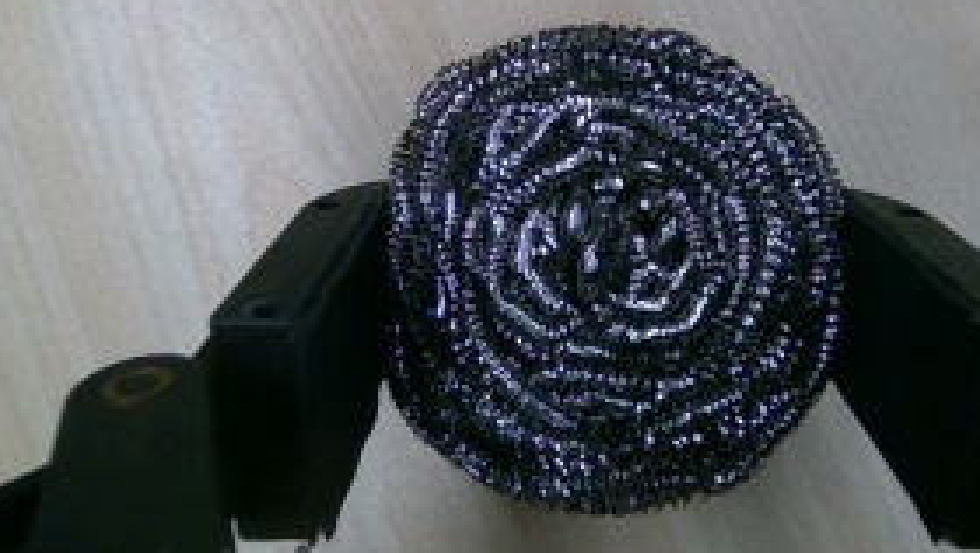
Does a 3in opening suffice to grasp the scourer across its width? Yes or no?
Yes.
What's the distance to the scourer from the camera position? Tell me briefly.
Close to 2.7in.
